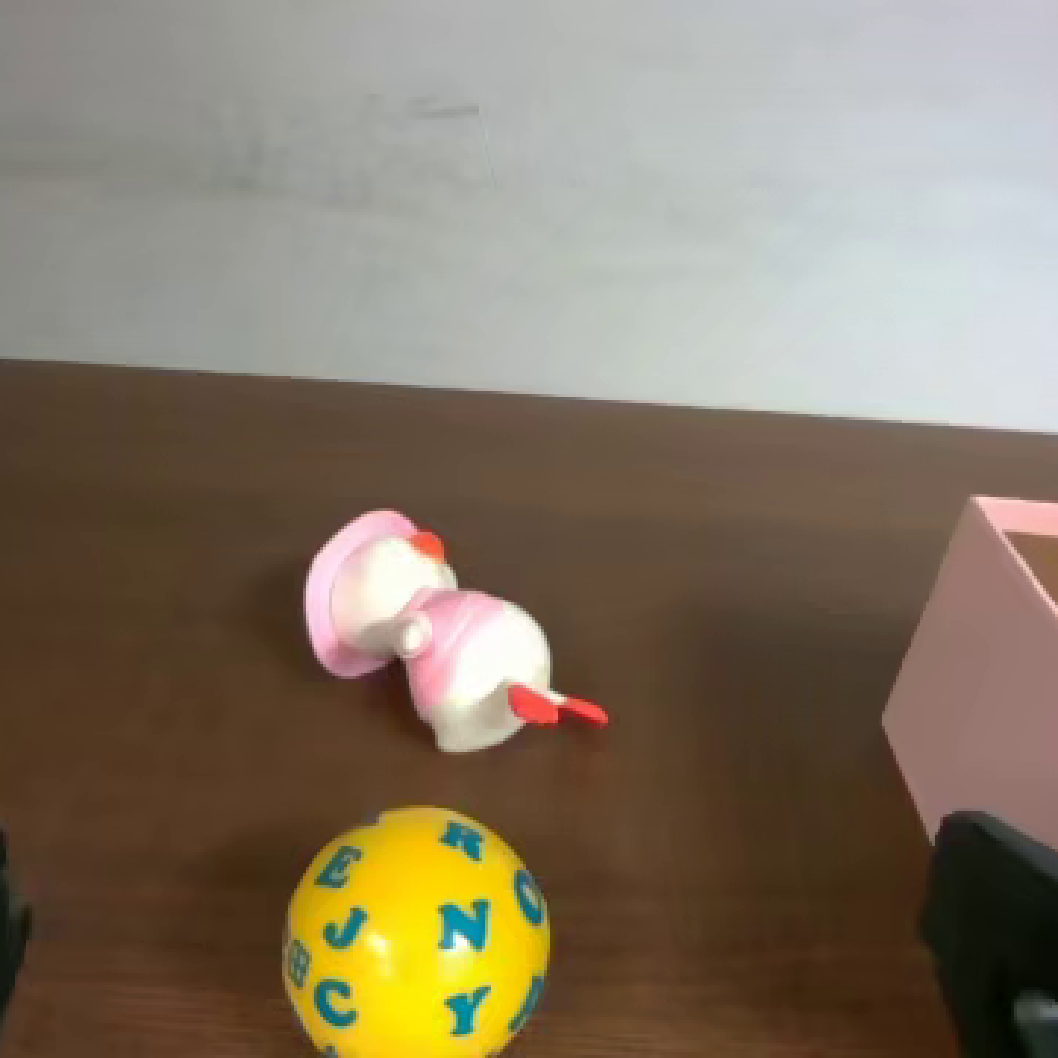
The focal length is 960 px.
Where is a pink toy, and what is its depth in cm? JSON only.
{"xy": [392, 612], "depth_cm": 34.9}
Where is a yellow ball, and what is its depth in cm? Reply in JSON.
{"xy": [415, 930], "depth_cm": 22.3}
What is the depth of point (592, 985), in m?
0.27
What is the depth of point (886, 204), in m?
0.56
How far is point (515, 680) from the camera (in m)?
0.33
